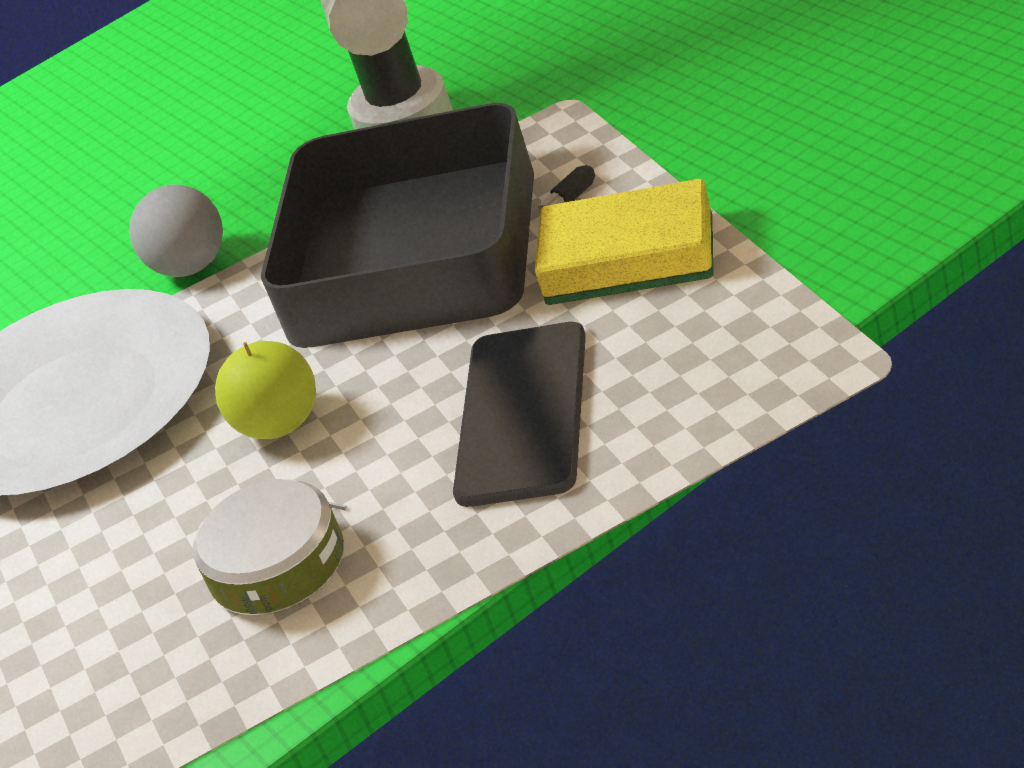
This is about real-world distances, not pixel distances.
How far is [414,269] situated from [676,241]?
0.17 metres

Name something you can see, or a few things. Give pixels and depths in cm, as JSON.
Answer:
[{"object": "can", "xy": [268, 546], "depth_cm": 114.7}, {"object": "sponge", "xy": [625, 242], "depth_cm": 129.0}]

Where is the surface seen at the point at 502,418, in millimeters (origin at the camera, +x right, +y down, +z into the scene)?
(-6, 21, 1222)

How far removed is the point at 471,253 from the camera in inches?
50.66

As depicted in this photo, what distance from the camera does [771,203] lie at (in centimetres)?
133.5

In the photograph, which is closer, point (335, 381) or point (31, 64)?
point (335, 381)

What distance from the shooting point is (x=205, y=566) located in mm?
1150

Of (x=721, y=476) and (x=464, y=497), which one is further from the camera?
(x=721, y=476)

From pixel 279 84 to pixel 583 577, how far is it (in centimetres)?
99.6

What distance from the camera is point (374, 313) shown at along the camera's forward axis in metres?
1.32

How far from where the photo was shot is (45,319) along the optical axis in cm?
142.7

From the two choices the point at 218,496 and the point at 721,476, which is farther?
the point at 721,476

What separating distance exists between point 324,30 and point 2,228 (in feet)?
1.06

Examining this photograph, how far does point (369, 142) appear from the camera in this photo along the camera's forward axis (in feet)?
4.75

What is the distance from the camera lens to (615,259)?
128.2cm

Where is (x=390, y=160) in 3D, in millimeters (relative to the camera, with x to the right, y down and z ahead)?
(-89, -164, 1457)

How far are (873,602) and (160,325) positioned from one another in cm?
117.1

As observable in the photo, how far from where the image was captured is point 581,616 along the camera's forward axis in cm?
241.1
